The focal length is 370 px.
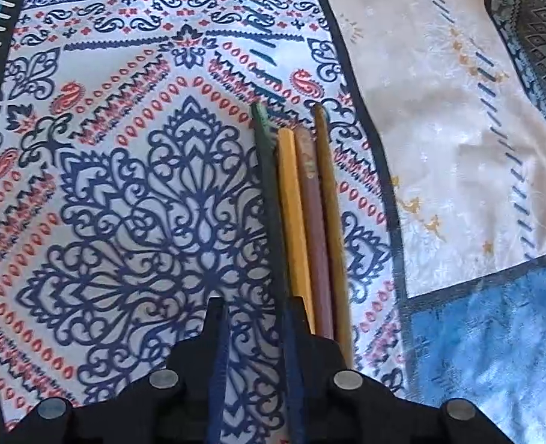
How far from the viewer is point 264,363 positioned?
12.9cm

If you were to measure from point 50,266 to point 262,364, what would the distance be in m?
0.086

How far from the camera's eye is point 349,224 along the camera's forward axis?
0.147 metres

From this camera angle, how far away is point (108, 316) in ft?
0.390

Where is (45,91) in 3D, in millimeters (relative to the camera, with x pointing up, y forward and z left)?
(57, 131, 98)

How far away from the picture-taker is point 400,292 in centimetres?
14.9

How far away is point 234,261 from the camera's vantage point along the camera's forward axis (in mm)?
136

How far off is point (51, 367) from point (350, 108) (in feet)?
0.546

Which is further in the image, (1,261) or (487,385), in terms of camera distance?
(487,385)

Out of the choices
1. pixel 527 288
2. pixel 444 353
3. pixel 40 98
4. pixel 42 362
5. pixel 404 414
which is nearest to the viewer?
pixel 404 414

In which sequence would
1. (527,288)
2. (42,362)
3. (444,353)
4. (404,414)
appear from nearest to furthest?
(404,414) < (42,362) < (444,353) < (527,288)

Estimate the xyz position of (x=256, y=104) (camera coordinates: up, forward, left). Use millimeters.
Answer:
(50, 151, 7)

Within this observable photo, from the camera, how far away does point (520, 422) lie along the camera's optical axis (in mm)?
153

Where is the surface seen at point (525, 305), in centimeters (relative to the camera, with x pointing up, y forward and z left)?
(-4.7, 16.9, -14.3)

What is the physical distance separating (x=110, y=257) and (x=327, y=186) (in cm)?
8.6

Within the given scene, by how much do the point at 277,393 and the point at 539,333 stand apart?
0.524ft

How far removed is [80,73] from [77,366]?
12.1 cm

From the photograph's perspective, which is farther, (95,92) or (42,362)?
(95,92)

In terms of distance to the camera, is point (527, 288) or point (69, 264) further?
point (527, 288)

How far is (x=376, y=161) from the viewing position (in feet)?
0.517

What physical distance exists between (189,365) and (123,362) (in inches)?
1.82

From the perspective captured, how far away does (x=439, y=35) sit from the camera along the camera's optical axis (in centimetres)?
19.5

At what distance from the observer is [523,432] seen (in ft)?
0.500
